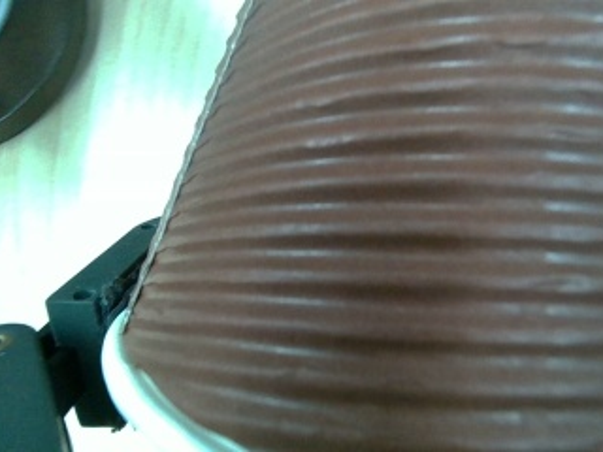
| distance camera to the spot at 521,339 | 0.047m |
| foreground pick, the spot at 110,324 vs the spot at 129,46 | the spot at 110,324 |
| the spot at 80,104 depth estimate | 0.157m |
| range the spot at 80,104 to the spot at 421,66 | 0.144m |
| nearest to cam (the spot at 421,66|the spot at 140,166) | the spot at 421,66 |
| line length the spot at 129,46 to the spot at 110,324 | 0.122m |
